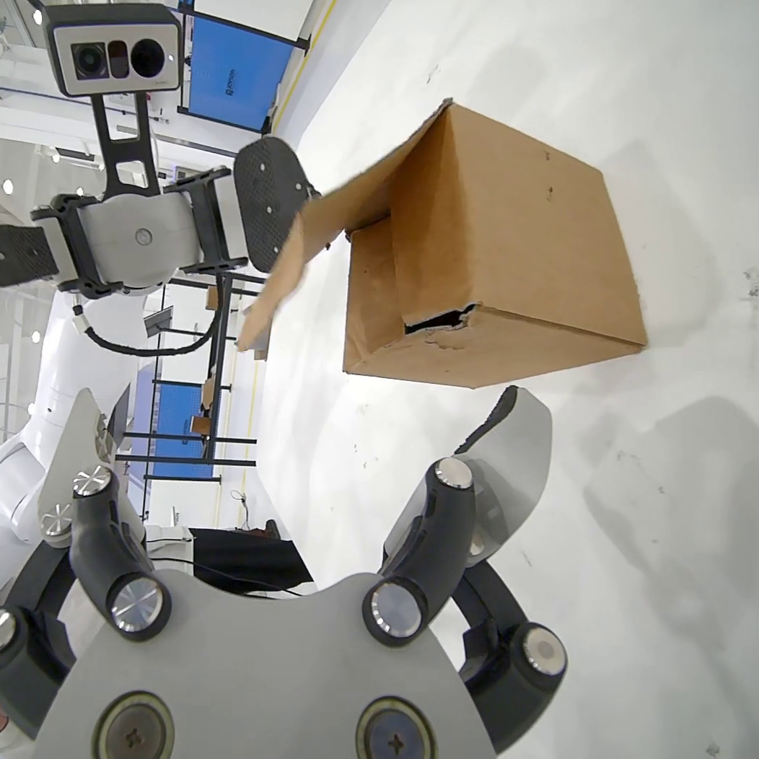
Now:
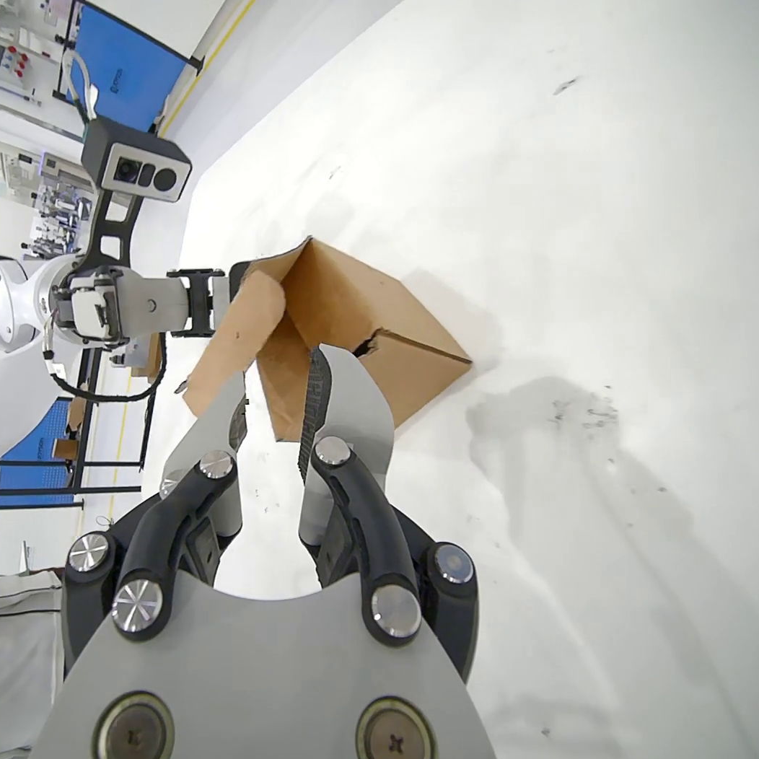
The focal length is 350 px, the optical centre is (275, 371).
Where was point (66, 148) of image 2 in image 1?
[193, 158]
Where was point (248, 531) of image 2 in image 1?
[344, 492]
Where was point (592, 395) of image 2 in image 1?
out of view
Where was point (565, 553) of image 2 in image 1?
out of view
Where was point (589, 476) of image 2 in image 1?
out of view
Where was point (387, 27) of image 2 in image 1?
out of view
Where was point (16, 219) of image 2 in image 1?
hidden
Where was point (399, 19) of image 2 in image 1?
out of view
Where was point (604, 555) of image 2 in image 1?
out of view
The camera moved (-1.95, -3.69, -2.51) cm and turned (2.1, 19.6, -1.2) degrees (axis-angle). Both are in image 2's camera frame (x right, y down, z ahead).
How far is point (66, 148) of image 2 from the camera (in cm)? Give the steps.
Match in image 1: (193, 158)
Lens distortion: too large to triangulate
Depth by eye ≈ 333.5 cm
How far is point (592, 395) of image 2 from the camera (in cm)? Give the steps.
Match in image 1: out of view, so can't triangulate
Depth by eye ≈ 13.9 cm
